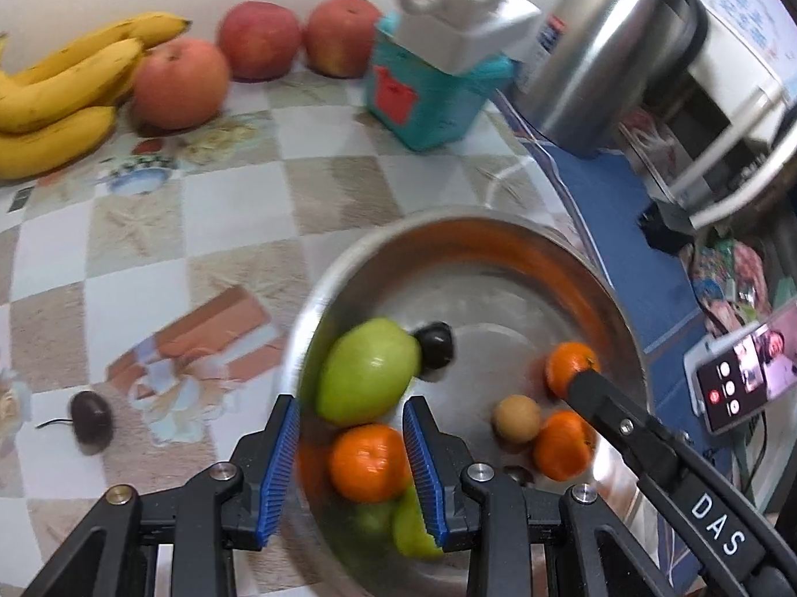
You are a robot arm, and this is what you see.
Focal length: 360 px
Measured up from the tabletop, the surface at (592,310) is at 2 cm.
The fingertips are 4 cm off the tabletop.
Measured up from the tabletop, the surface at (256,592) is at 0 cm.
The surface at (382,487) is 3 cm above the tabletop.
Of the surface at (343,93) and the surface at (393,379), the surface at (393,379) is higher.
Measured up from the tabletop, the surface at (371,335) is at 3 cm.
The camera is 18 cm above the tabletop.
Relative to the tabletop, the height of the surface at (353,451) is 3 cm.
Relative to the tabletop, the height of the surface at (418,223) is 3 cm.
